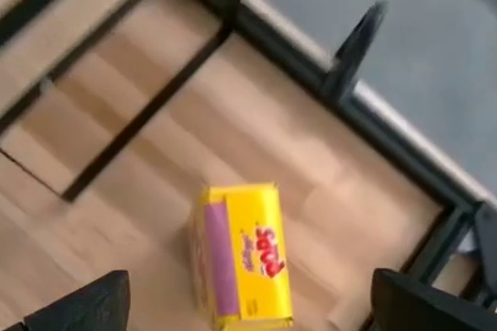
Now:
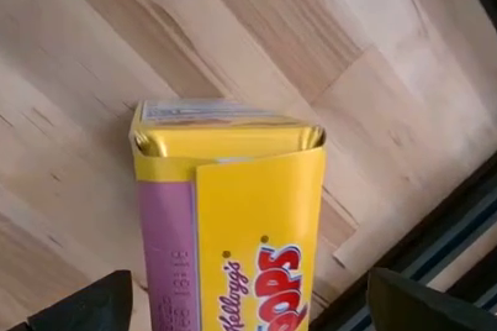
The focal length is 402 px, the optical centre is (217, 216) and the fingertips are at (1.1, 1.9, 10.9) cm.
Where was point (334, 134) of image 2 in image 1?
[309, 233]
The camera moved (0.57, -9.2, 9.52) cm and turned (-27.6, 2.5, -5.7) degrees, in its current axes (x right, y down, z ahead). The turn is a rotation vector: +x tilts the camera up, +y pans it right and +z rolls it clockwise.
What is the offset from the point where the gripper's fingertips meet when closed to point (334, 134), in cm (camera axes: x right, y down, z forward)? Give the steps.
In image 1: (309, 233)
Lens distortion: small
Corrected for the turn = (309, 233) rotated by (27.6, -2.5, 5.7) degrees = (306, 38)
Shift in y = 38 - 134 = -96 px
Pixels from centre = 38 - 216 = -178 px
Depth = (focal length × move down - pixels from centre × move ahead) / shift = (402 × (-9.2) - (-178) × 9.52) / (-96) = (-3698.4 - (-1694.56)) / (-96) = -2003.84 / (-96) = 20.9 cm
Right of the camera = (x - centre x) × depth / focal length = (334 - 217) × 20.9 / 402 = 6.1 cm
Down from the camera = (y - centre y) × depth / focal length = (134 - 216) × 20.9 / 402 = -4.3 cm
From the fingertips = (right, down, depth) - fingertips = (6.1, -4.3, 20.9) - (1.1, 1.9, 10.9) = (5.0, -6.2, 10.0) cm
Between the fingers? no
